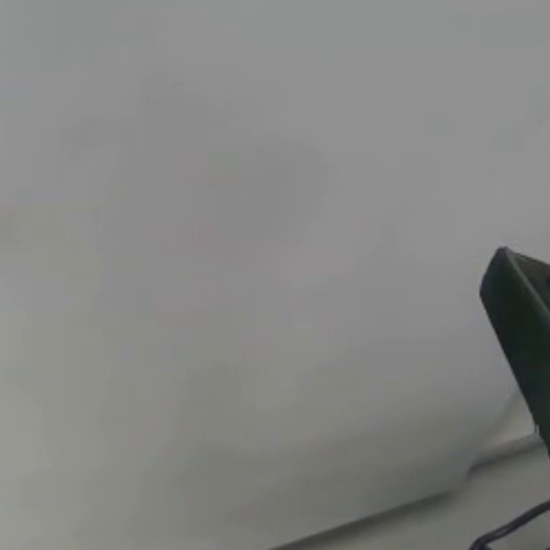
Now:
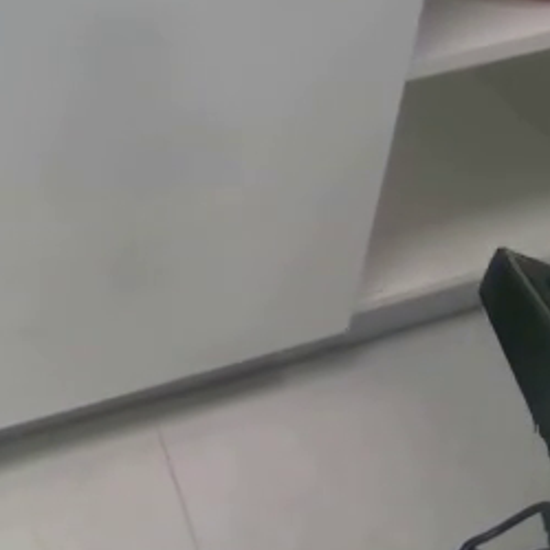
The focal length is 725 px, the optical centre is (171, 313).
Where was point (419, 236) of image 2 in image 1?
hidden
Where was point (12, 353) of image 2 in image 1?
out of view
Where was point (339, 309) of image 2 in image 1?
[448, 469]
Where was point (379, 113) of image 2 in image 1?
out of view
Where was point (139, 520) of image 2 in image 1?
out of view
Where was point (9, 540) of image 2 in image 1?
out of view
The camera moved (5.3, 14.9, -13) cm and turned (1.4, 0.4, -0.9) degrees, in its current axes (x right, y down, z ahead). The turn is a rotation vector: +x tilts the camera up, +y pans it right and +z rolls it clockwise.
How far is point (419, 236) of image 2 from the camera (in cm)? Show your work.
In image 1: hidden, so can't triangulate
Estimated depth: about 79.3 cm
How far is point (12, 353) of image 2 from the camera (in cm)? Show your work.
In image 1: out of view, so can't triangulate
Estimated depth: about 61.6 cm
